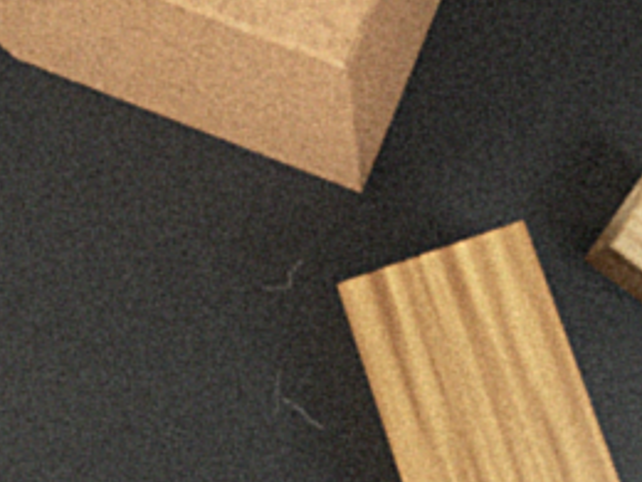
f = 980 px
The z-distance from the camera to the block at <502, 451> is 161mm.
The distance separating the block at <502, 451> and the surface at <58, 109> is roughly 118mm.
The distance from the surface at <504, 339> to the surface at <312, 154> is 53mm.
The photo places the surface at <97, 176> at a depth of 213mm.
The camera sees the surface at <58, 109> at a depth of 215mm.
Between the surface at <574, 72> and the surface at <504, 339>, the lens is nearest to the surface at <504, 339>.
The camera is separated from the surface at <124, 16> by 145mm.
